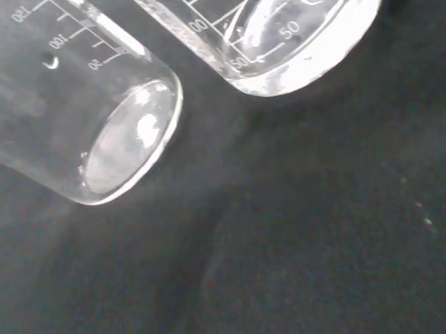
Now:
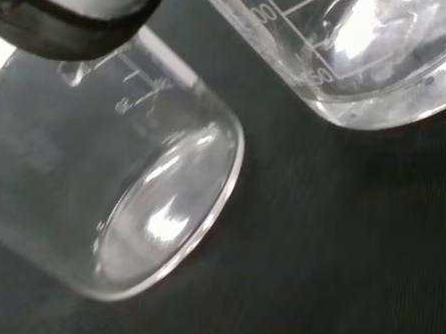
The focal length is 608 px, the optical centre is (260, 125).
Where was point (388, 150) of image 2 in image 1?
[279, 105]
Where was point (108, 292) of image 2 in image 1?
[91, 200]
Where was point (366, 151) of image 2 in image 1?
[266, 105]
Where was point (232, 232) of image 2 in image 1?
[176, 160]
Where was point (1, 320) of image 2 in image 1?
[14, 220]
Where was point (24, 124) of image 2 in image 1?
[20, 83]
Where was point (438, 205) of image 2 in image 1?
[298, 148]
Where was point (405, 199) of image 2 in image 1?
[281, 142]
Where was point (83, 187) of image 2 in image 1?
[67, 126]
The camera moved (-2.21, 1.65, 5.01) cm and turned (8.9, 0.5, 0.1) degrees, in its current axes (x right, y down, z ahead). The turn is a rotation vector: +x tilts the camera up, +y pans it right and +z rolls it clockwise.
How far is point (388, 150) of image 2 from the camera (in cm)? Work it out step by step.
Match in image 1: (279, 105)
Lens distortion: small
Corrected for the turn = (279, 105) rotated by (-8.9, -0.5, -0.1) degrees = (274, 200)
Disparity in x = 274 - 388 = -114 px
Pixels from centre = 274 - 260 = 14 px
Depth = (focal length * move right - pixels from centre * move ahead) / disparity = (608 * (-2.21) - 14 * 5.01) / (-114) = (-1343.68 - 70.14) / (-114) = -1413.82 / (-114) = 12.4 cm
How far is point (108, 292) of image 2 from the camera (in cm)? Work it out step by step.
Match in image 1: (91, 200)
Lens distortion: small
Corrected for the turn = (91, 200) rotated by (-8.9, -0.5, -0.1) degrees = (80, 299)
Disparity in x = 80 - 108 = -28 px
Pixels from centre = 80 - 260 = -180 px
Depth = (focal length * move right - pixels from centre * move ahead) / disparity = (608 * (-2.21) - (-180) * 5.01) / (-28) = (-1343.68 - (-901.8)) / (-28) = -441.88 / (-28) = 15.8 cm
